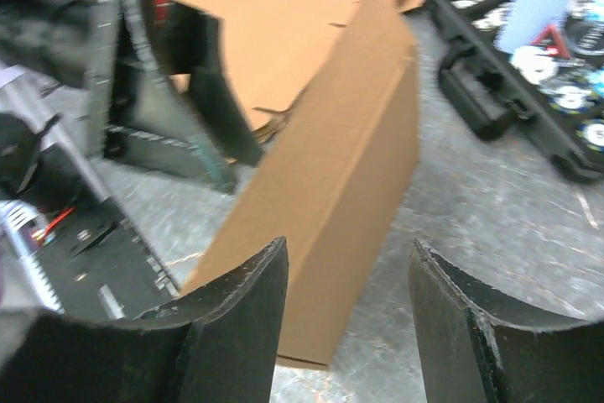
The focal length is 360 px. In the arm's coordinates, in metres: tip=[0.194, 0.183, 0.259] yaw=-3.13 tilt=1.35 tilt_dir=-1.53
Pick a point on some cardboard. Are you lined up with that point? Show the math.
Cardboard: at (321, 196)
Spot straight below the gripper: (383, 327)
Error right in the image: about -0.026 m
Error up in the image: about 0.055 m
Image right, in the arm's axes = (cos(yaw), sin(yaw)) = (cos(-3.13), sin(-3.13)) = (-1.000, -0.012)
Image up, in the arm's axes = (-sin(yaw), cos(yaw)) = (0.012, -1.000)
Move = error right * image right + error up * image up = -0.026 * (-1.000, -0.012) + 0.055 * (0.012, -1.000) = (0.027, -0.055) m
Goal = tip + move = (0.194, 0.183) + (0.027, -0.055) = (0.221, 0.128) m
Distance to move = sqrt(0.027^2 + (-0.055)^2) = 0.061 m
Lined up (within 0.02 m)? 0.061 >= 0.02, so no
